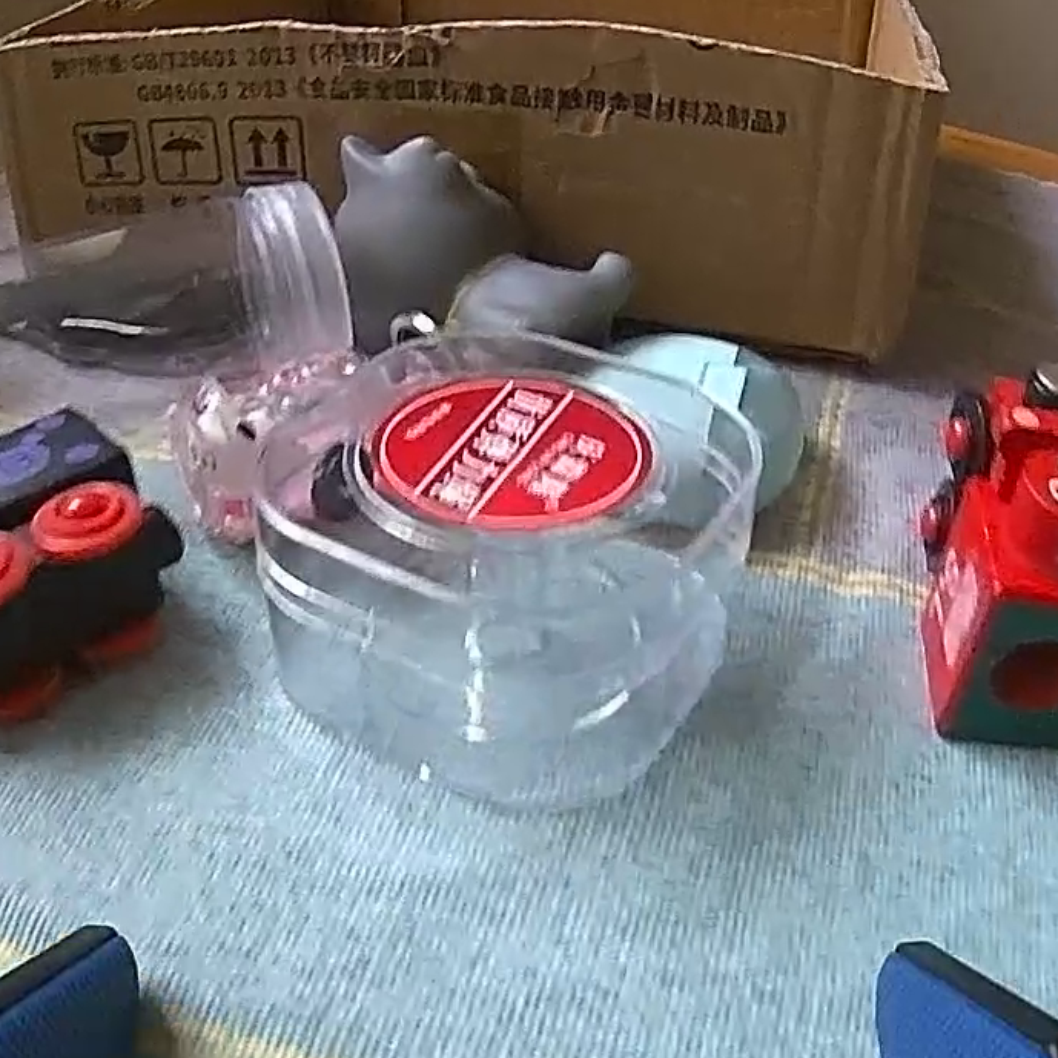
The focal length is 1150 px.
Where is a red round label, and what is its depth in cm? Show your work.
Pixel: (469, 449)
Edges: (373, 454), (651, 454)
Size in the image = 651 - 373 = 278 px
Real size ≈ 4.4 cm
Depth = focal length × real size / size in the image = 1150 × 4.4 / 278 = 18.2 cm
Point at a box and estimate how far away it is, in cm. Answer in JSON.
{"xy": [733, 123], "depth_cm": 23.8}
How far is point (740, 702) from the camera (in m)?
0.20
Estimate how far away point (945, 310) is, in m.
0.31
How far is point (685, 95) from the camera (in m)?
0.24
